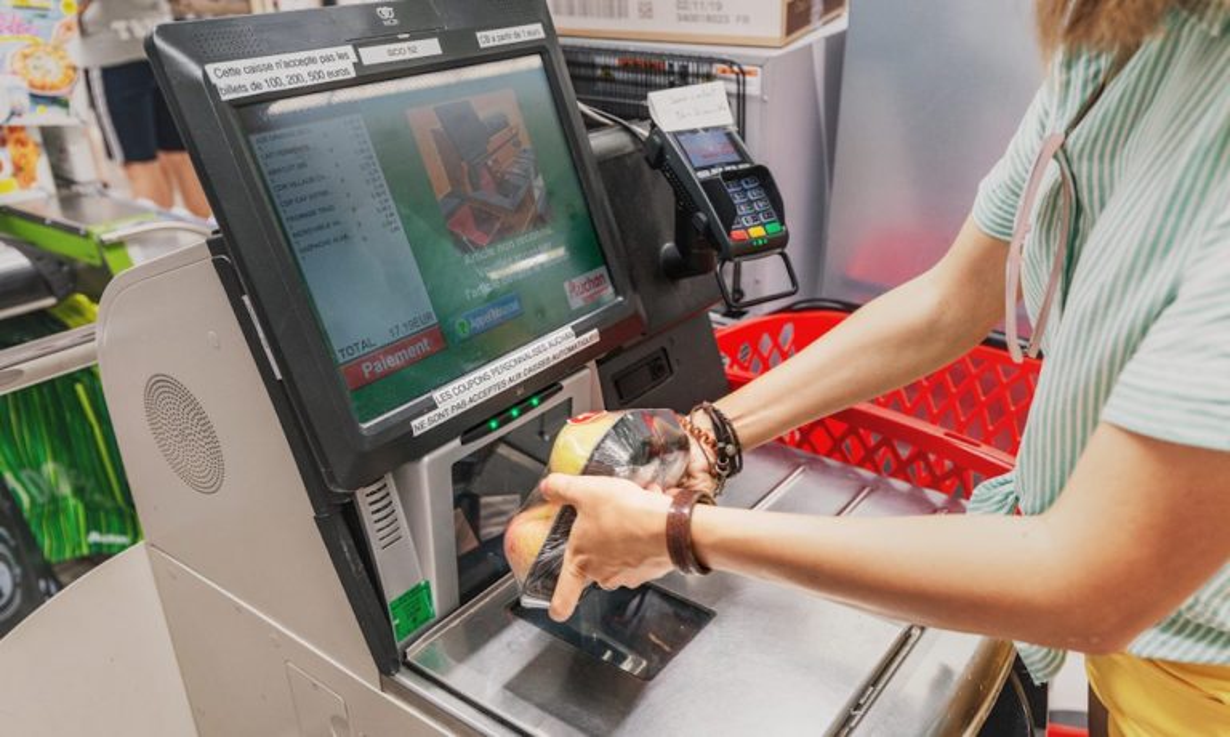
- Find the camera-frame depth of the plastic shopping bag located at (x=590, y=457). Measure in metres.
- approx. 1.073 m
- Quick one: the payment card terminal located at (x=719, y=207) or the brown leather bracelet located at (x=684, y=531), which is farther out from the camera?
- the payment card terminal
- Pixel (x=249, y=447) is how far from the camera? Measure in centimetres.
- approx. 109.9 cm
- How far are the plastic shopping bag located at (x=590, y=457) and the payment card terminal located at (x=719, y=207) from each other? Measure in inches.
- approx. 12.9 in
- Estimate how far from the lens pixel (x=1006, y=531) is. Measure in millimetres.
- approx. 860 mm
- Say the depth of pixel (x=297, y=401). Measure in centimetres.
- approx. 100.6 cm
